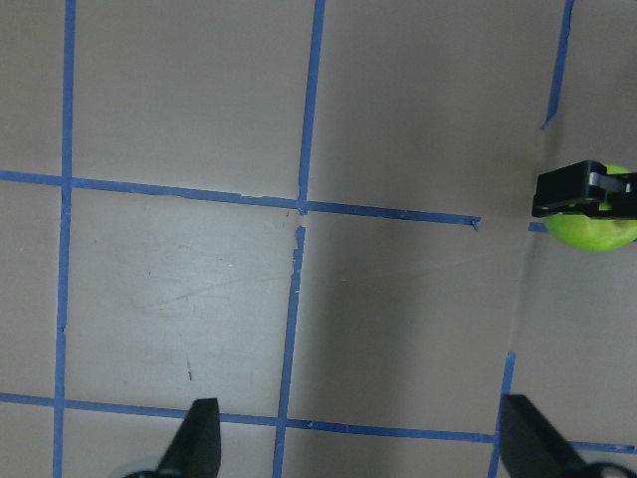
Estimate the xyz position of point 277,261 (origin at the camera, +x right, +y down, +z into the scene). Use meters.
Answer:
(-0.046, 0.021, 0.479)

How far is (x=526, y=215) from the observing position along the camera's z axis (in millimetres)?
476

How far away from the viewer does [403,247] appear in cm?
47.8

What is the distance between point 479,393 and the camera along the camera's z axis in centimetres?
50.1

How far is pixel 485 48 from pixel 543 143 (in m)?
0.112

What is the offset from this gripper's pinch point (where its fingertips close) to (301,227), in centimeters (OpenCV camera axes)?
(-3.3, -7.1, 31.4)

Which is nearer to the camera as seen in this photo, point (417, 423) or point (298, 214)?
point (298, 214)

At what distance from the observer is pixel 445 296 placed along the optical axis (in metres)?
0.486

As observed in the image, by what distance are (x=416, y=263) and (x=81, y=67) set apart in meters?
0.386

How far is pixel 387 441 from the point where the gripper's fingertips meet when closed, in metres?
0.388

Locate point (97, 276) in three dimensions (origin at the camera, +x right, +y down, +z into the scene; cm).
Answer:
(-23.2, 3.7, 47.8)

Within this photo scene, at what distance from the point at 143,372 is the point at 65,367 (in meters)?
0.083

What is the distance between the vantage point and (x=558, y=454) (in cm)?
11.1

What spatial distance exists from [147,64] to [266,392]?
0.357 m

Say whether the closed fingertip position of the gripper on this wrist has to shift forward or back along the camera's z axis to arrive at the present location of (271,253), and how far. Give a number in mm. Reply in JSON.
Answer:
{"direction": "forward", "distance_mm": 317}

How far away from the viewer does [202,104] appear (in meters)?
0.456

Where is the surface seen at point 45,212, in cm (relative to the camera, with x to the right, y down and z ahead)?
(-28.0, -2.9, 46.8)

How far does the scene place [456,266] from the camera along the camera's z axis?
1.581 feet

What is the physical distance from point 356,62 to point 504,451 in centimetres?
39.3

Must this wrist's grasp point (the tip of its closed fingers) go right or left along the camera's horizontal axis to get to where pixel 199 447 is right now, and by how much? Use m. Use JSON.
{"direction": "left", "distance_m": 0.045}

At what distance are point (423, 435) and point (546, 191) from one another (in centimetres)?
29.4

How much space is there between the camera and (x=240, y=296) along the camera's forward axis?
0.483 m

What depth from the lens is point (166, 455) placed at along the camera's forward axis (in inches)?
4.45
